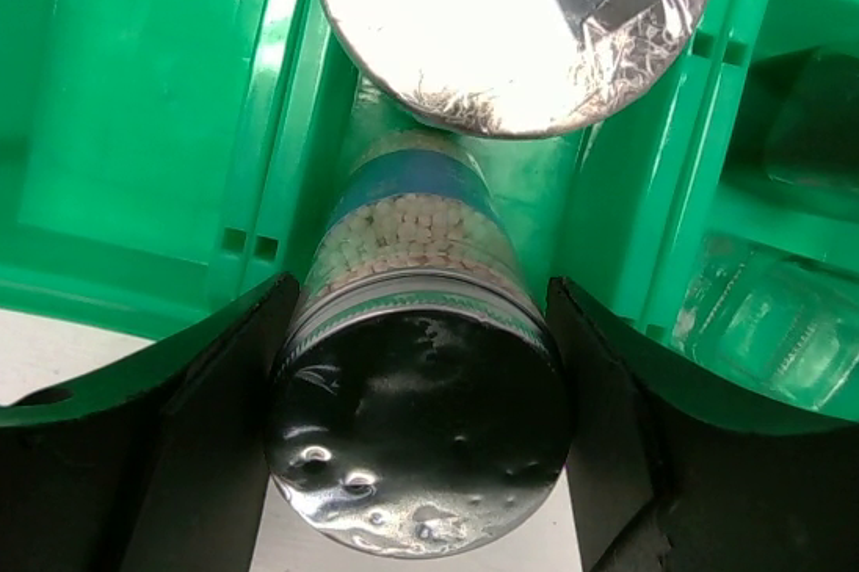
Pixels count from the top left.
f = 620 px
How much distance separates the camera from the silver-lidded shaker at x=411, y=456?
About 3.8 inches from the camera.
